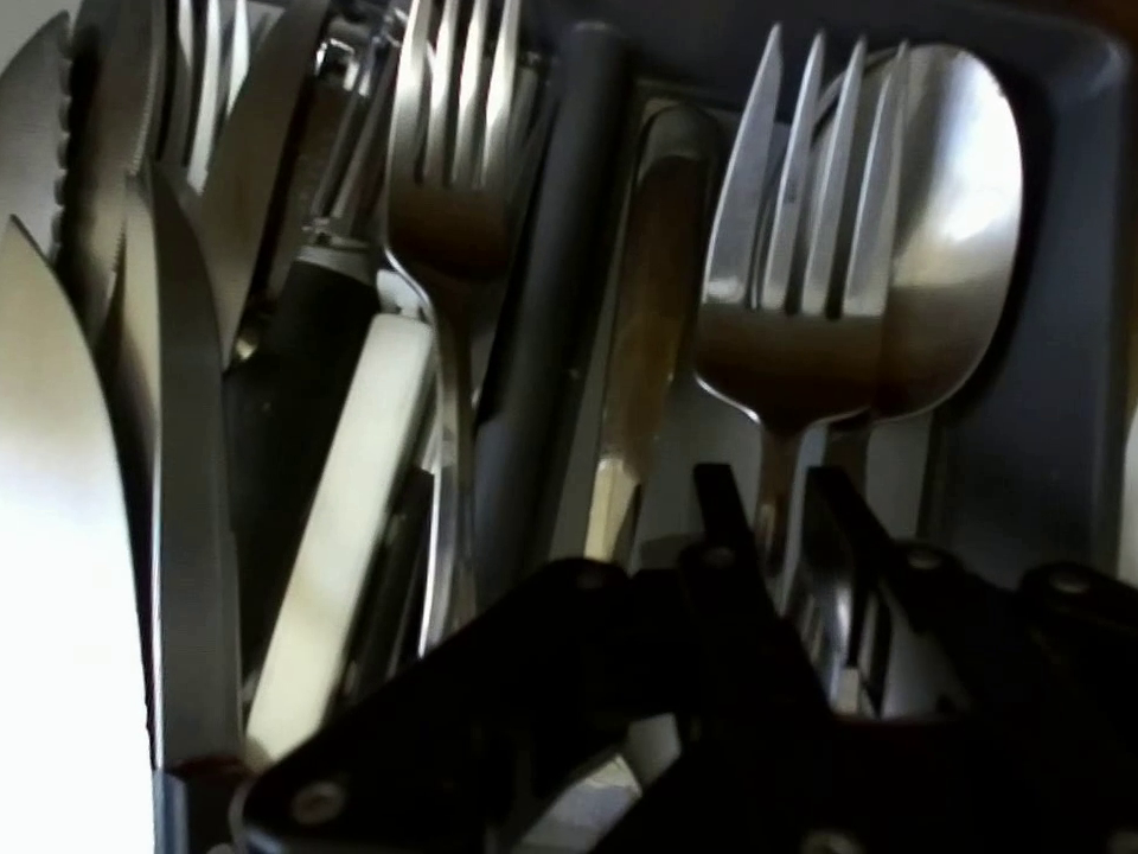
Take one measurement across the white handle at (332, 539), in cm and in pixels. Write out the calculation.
Real span ≈ 1.5 cm
Edge pixels: (304, 530), (375, 553)
Span in the image = sqrt((375 - 304)^2 + (553 - 530)^2) = 75 px
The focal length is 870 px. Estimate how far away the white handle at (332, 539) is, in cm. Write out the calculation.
Distance = focal length * real span / span in the image = 870 * 1.5 / 75 = 17.4 cm
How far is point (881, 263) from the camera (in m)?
0.186
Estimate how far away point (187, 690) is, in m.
0.163
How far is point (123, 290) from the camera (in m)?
0.175
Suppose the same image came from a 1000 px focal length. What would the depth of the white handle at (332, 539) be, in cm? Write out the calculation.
Distance = focal length * real span / span in the image = 1000 * 1.5 / 75 = 20.0 cm
